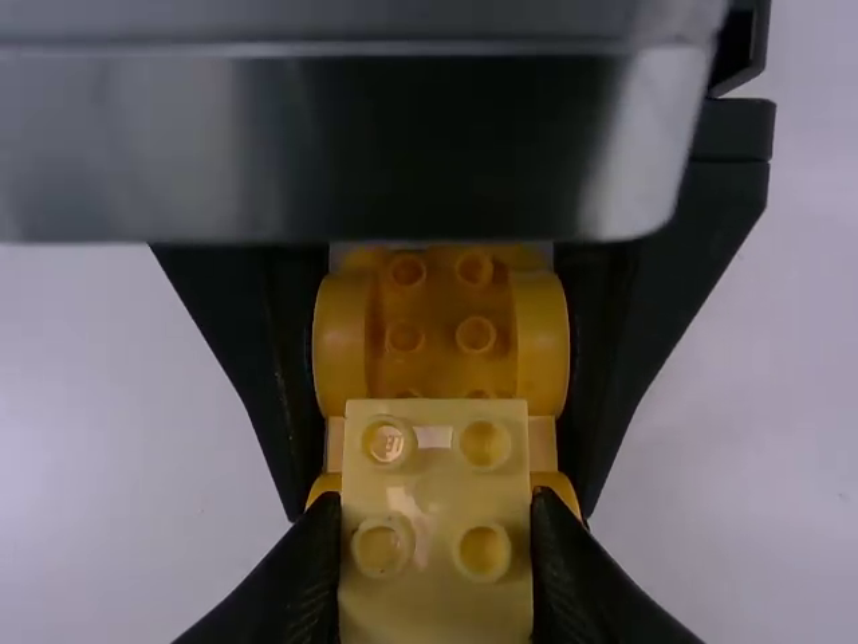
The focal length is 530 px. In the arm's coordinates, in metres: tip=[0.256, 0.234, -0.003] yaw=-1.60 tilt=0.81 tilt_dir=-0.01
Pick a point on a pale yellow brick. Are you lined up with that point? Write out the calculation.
Pale yellow brick: at (436, 535)
Spot straight below the gripper: (434, 521)
Error right in the picture ≈ 0.001 m
Error up in the picture ≈ -0.002 m
Picture right, in the arm's axes = (cos(yaw), sin(yaw)) = (cos(-1.60), sin(-1.60)) = (-0.029, -1.000)
Picture up, in the arm's axes = (-sin(yaw), cos(yaw)) = (1.000, -0.029)
Move = error right * picture right + error up * picture up = 0.001 * (-0.029, -1.000) + (-0.002) * (1.000, -0.029) = (-0.002, -0.001) m
New position = tip + move = (0.256, 0.234) + (-0.002, -0.001) = (0.254, 0.233) m
Distance to move = sqrt((-0.002)^2 + (-0.001)^2) = 0.002 m
Lined up (within 0.02 m)? 0.002 < 0.02, so yes
